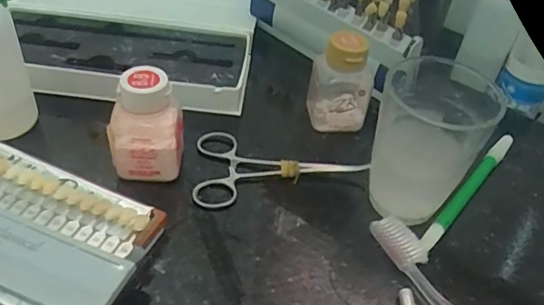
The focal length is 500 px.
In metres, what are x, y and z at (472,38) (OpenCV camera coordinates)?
(0.175, -0.099, 0.441)

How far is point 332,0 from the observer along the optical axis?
423 mm

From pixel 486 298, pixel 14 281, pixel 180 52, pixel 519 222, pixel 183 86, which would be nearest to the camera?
pixel 14 281

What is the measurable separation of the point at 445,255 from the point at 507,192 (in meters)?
0.084

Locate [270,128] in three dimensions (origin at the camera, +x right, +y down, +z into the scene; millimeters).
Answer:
(-2, -27, 557)

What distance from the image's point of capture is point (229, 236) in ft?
1.026

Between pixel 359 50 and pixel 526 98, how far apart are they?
176 millimetres

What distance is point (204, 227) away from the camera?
0.316 meters

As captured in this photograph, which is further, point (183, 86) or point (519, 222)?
point (183, 86)

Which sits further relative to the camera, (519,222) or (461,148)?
(519,222)

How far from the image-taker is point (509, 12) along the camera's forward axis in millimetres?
416

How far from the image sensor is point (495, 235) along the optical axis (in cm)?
33.1

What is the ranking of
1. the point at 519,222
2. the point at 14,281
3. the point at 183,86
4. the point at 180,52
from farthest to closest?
1. the point at 180,52
2. the point at 183,86
3. the point at 519,222
4. the point at 14,281

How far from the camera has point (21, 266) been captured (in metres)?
0.255

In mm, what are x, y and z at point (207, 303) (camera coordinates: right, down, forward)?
(-36, 84, 278)

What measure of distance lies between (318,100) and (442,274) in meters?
0.153

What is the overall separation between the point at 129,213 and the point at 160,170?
0.170 ft

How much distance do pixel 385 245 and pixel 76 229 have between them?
18.1 centimetres

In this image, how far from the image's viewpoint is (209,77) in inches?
15.34

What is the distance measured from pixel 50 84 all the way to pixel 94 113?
0.041m

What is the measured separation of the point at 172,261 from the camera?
0.974ft

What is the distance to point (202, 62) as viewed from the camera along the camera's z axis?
1.331ft

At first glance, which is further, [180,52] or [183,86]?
[180,52]
